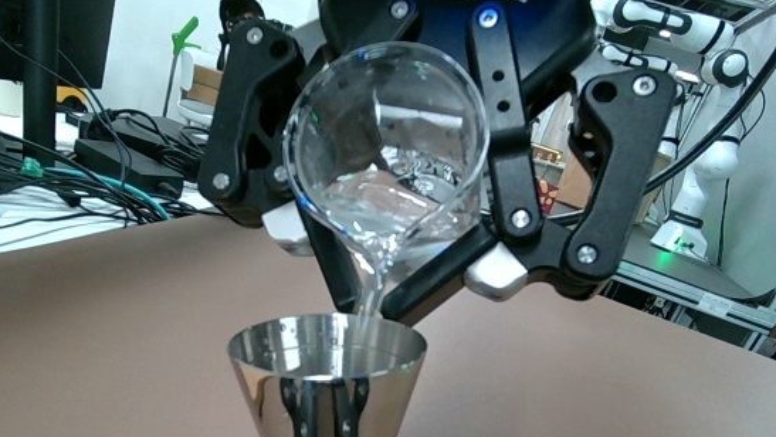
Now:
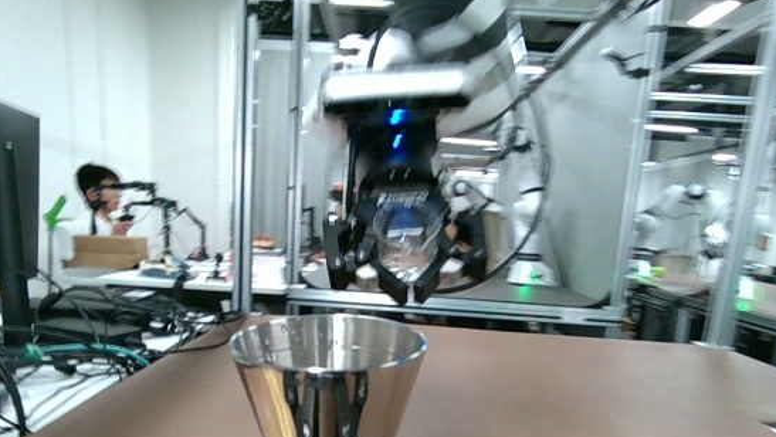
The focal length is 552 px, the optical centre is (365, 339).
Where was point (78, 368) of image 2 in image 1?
[84, 200]
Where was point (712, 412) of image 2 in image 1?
out of view
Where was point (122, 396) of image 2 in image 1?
[94, 250]
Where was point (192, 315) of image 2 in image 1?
hidden
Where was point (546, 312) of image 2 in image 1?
[682, 292]
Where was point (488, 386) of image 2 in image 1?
[559, 372]
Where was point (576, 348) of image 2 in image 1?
[701, 351]
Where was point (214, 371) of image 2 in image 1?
[231, 249]
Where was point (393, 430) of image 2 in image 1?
moved
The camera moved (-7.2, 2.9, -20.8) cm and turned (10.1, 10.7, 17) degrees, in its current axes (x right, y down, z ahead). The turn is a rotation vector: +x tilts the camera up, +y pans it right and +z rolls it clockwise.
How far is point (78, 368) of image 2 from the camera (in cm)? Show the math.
Same point in image 1: (84, 200)
Lens distortion: small
Corrected for the turn = (84, 200) rotated by (-10.1, -10.7, -17) degrees = (-72, 401)
Shift in x = -72 - 78 = -150 px
Pixels from centre = -72 - 365 = -437 px
Depth = (focal length · move right - pixels from centre · move ahead) / shift = (552 · (-7.2) - (-437) · (-20.8)) / (-150) = (-3974.4 - 9089.6) / (-150) = -13064 / (-150) = 87.1 cm
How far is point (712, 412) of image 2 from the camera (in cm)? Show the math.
Same point in image 1: out of view, so can't triangulate
Depth ≈ 83.2 cm
